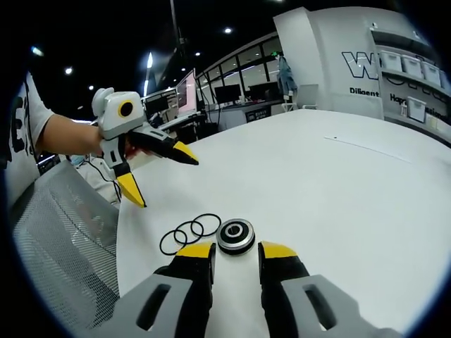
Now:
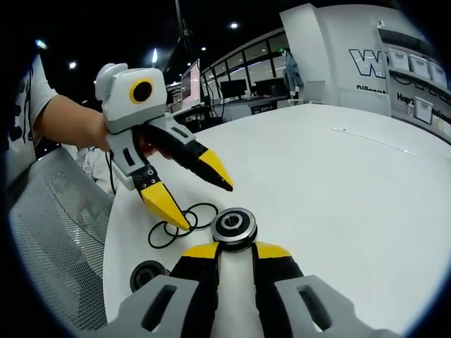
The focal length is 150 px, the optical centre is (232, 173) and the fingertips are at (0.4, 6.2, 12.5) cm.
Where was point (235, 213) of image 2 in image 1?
[236, 223]
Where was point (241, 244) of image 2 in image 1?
[241, 249]
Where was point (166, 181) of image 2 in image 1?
[168, 191]
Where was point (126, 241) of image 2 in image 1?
[138, 248]
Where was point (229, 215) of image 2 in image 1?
[231, 225]
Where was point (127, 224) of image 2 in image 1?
[136, 232]
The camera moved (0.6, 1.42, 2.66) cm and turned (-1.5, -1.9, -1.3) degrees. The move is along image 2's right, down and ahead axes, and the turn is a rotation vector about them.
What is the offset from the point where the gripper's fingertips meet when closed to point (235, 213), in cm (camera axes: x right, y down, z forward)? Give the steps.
In image 1: (236, 223)
Lens distortion: small
Without the rotation = (236, 223) rotated by (1.5, 1.9, 1.3) degrees = (240, 219)
Disparity in y = 219 − 213 = 6 px, too small to triangulate
Depth by eye ≈ 13.6 cm
Right of the camera ≈ 0.3 cm
Down from the camera ≈ 3.8 cm
Offset = (right, down, depth) − fingertips = (0.3, 3.8, 13.6) − (0.4, 6.2, 12.5) = (-0.1, -2.4, 1.1) cm
Between the fingers? no
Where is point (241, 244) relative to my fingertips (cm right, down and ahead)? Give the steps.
In image 1: (241, 249)
Lens distortion: small
Without the rotation = (241, 249) rotated by (1.5, 1.9, 1.3) degrees = (244, 245)
Disparity in x = 244 − 241 = 3 px, too small to triangulate
Depth by eye ≈ 11.7 cm
Right of the camera ≈ 0.7 cm
Down from the camera ≈ 6.1 cm
Offset = (right, down, depth) − fingertips = (0.7, 6.1, 11.7) − (0.4, 6.2, 12.5) = (0.3, -0.1, -0.8) cm
Between the fingers? yes
